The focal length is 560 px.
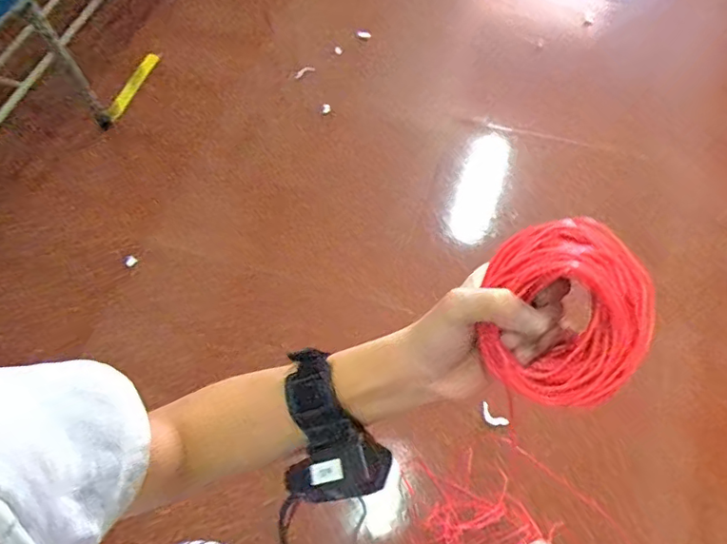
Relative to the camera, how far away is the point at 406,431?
1046 millimetres

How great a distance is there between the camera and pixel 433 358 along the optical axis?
1.106ft

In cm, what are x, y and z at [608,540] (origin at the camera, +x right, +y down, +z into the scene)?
(44.0, 48.3, 100.6)

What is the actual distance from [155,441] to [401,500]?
76.6 cm

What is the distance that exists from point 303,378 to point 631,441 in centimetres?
115.0

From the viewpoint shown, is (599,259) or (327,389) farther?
(327,389)

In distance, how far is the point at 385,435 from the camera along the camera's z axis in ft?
3.412

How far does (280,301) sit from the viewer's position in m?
1.261

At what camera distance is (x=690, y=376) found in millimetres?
1310

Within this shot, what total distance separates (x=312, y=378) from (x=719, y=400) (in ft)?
3.890

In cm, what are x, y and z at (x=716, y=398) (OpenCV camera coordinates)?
(77.3, 27.8, 122.7)

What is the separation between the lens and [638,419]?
50.48 inches

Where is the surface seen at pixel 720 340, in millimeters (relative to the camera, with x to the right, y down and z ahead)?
(881, 170, 1380)

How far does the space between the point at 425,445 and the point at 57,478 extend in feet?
2.781

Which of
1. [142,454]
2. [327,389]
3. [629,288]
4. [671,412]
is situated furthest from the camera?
[671,412]

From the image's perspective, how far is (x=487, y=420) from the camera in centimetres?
113.6

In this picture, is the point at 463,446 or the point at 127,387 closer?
the point at 127,387

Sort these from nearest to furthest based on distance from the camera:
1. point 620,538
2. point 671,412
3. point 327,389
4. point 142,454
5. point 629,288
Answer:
1. point 629,288
2. point 142,454
3. point 327,389
4. point 620,538
5. point 671,412

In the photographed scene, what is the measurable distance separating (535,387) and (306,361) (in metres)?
0.155

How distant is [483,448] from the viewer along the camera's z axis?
104.7 cm

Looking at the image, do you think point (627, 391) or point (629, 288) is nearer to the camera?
point (629, 288)

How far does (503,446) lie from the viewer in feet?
3.546

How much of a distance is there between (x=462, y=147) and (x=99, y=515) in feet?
4.934
